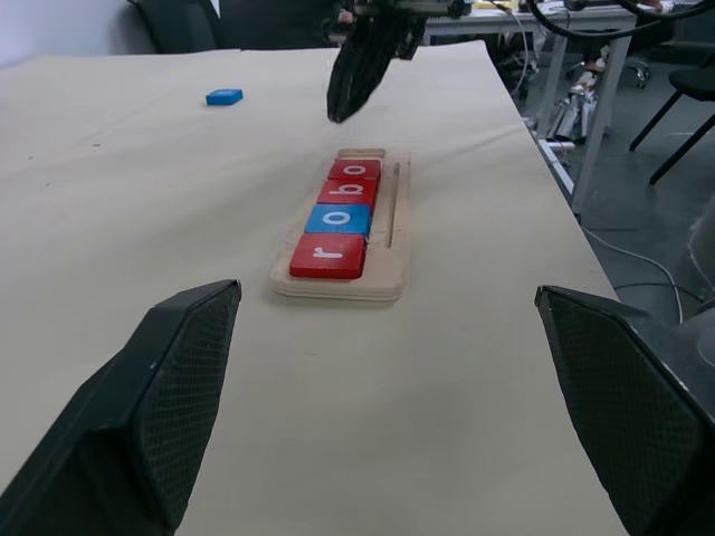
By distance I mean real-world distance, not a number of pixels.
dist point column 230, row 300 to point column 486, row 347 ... 0.106 meters
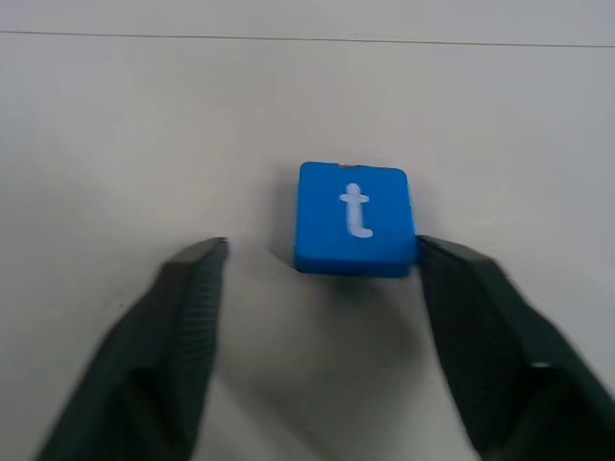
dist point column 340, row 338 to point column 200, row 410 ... 0.036 meters
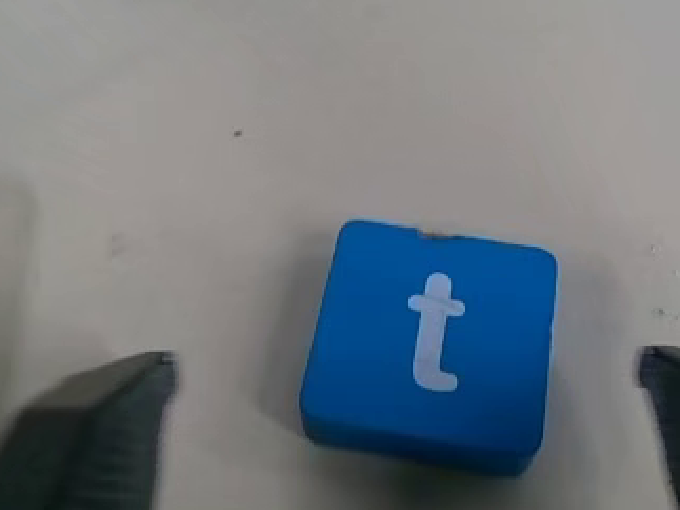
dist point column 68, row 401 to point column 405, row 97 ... 0.089 meters
